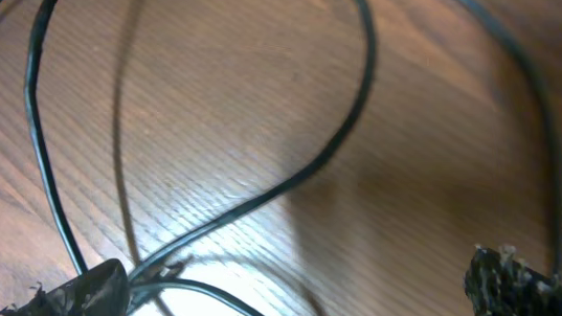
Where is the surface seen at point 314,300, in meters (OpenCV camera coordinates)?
(0.016, 0.069, 0.162)

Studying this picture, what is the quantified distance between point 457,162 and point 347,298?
0.269 feet

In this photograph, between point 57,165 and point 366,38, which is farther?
point 57,165

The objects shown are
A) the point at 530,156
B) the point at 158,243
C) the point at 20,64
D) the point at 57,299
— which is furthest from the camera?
the point at 20,64

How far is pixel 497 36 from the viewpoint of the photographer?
157 mm

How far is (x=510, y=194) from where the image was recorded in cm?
15.0

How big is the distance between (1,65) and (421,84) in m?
0.241

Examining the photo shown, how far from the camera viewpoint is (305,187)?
167 millimetres

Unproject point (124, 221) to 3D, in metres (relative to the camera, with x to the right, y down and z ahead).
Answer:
(-0.085, 0.034, 0.184)

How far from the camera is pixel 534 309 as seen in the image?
0.221 feet

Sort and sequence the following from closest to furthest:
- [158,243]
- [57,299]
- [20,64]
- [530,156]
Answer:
1. [57,299]
2. [530,156]
3. [158,243]
4. [20,64]

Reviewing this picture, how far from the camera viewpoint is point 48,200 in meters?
0.190

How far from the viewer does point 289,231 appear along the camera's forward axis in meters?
0.167

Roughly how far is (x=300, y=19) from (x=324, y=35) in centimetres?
1.5

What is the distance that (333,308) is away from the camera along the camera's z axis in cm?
16.0

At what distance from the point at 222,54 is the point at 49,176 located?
0.392 feet

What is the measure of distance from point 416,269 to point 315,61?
0.366 feet

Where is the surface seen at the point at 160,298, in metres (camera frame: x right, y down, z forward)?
(-0.063, 0.073, 0.176)

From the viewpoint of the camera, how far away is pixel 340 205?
0.164 m

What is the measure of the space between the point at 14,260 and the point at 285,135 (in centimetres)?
17.1

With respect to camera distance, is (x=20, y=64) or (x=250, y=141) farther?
(x=20, y=64)

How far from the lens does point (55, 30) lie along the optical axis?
0.664 feet
